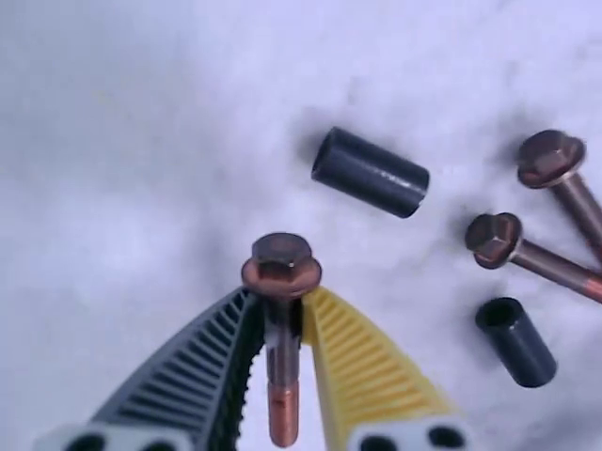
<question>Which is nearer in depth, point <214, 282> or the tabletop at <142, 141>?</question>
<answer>tabletop at <142, 141></answer>
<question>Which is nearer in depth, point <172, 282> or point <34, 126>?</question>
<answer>point <34, 126></answer>
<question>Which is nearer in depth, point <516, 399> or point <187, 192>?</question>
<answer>point <187, 192></answer>
